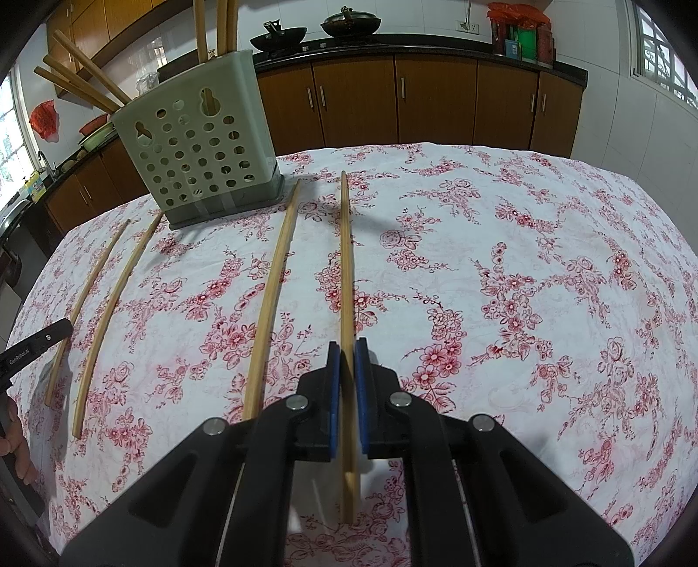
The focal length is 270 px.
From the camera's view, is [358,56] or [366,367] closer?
[366,367]

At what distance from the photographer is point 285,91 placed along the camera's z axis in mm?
1020

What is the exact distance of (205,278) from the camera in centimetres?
18.2

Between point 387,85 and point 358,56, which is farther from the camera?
point 387,85

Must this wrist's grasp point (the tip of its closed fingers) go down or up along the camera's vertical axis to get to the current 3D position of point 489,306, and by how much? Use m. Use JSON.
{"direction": "up", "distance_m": 0.024}

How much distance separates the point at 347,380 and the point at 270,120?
4.576ft

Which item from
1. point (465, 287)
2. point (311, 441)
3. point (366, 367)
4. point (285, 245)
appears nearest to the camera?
point (311, 441)

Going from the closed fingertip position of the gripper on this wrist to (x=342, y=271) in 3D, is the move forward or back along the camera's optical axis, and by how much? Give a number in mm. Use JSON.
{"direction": "forward", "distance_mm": 39}

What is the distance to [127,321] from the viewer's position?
0.163 metres

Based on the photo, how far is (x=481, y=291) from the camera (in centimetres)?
14.8

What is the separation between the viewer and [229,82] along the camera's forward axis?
0.460 ft

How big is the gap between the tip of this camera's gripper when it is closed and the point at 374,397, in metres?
0.050

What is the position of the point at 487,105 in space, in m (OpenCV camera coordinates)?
(0.725, -0.925, 1.016)

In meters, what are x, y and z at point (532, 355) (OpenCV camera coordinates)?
(0.099, 0.038, 0.116)

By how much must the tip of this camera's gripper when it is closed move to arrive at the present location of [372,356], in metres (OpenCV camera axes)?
(0.012, -0.001, 0.002)

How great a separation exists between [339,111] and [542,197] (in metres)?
1.202

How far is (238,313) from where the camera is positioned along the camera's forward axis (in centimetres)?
15.7

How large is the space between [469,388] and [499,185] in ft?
0.698

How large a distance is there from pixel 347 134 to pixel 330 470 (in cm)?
140.0

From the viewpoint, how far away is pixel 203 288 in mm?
176

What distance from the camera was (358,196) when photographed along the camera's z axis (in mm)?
228

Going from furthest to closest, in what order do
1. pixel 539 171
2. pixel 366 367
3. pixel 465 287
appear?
pixel 539 171, pixel 465 287, pixel 366 367

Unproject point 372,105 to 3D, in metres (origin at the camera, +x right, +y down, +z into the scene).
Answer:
(0.124, -0.871, 1.089)

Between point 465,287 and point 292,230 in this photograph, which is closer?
point 465,287

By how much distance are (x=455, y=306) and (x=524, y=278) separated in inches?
2.35

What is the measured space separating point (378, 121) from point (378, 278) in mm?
1285

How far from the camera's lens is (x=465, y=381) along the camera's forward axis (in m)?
0.115
